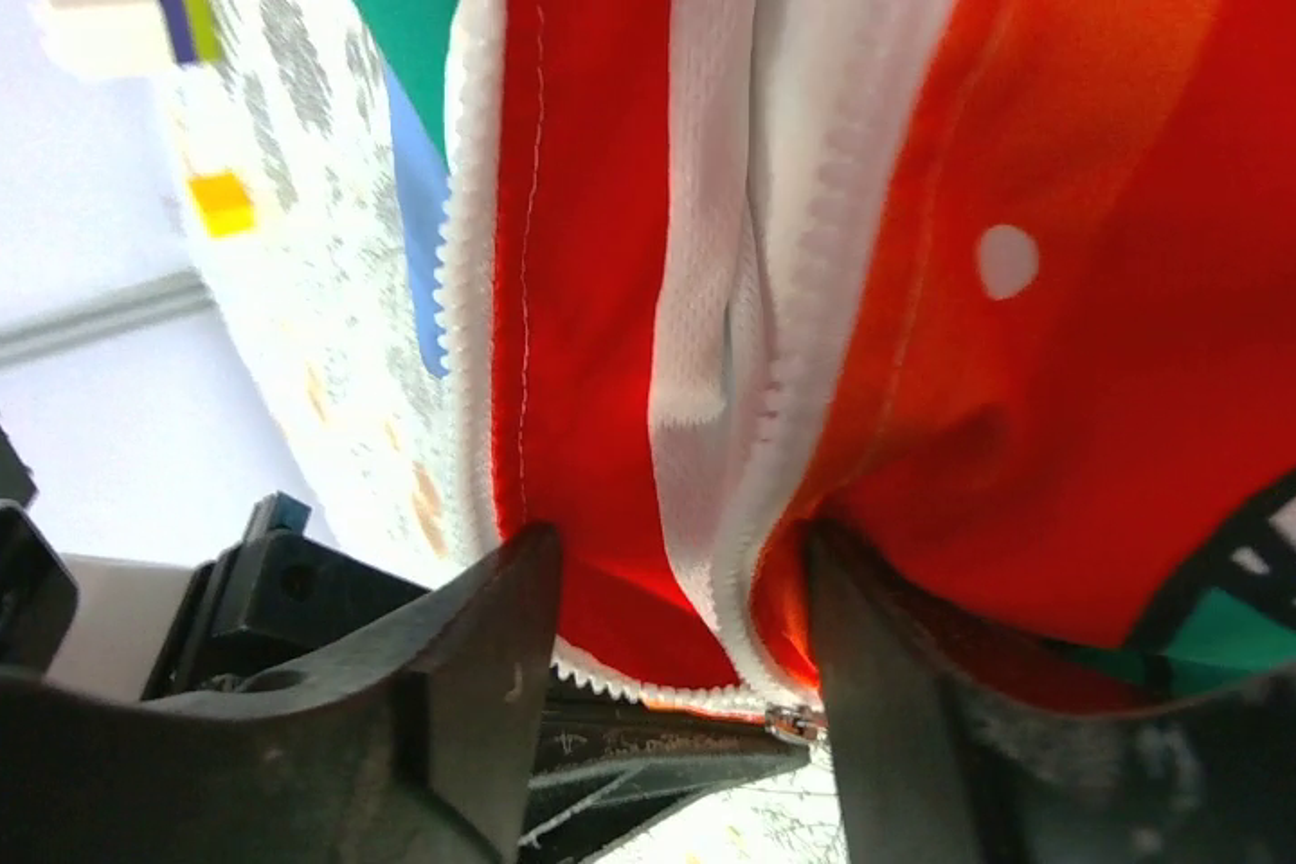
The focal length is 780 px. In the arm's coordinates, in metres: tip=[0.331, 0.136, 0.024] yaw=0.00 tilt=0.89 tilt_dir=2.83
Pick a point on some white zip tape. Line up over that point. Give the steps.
White zip tape: at (762, 414)
Spot straight below the gripper: (682, 536)
Offset right in the picture ≈ 0.027 m
Offset up in the picture ≈ 0.045 m
Picture right, in the arm's axes = (cos(yaw), sin(yaw)) = (cos(0.00), sin(0.00)) = (1.000, 0.000)
Picture up, in the arm's axes = (-sin(yaw), cos(yaw)) = (0.000, 1.000)
Move = offset right * picture right + offset up * picture up = 0.027 * (1.000, 0.000) + 0.045 * (0.000, 1.000) = (0.027, 0.045) m
Target = tip + move = (0.331, 0.136) + (0.027, 0.045) = (0.358, 0.181) m
Distance to move = sqrt(0.027^2 + 0.045^2) = 0.052 m
Lined up already (within 0.02 m)? 0.052 >= 0.02, so no
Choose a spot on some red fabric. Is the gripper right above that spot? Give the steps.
Red fabric: at (591, 360)
Spot straight below the gripper: (682, 536)
Offset right in the picture ≈ -0.008 m
Offset up in the picture ≈ 0.039 m
Picture right, in the arm's axes = (cos(yaw), sin(yaw)) = (cos(0.00), sin(0.00)) = (1.000, 0.000)
Picture up, in the arm's axes = (-sin(yaw), cos(yaw)) = (0.000, 1.000)
Move = offset right * picture right + offset up * picture up = -0.008 * (1.000, 0.000) + 0.039 * (0.000, 1.000) = (-0.008, 0.039) m
Target = tip + move = (0.331, 0.136) + (-0.008, 0.039) = (0.323, 0.175) m
Distance to move = sqrt((-0.008)^2 + 0.039^2) = 0.040 m
Lined up (within 0.02 m)? 0.040 >= 0.02, so no
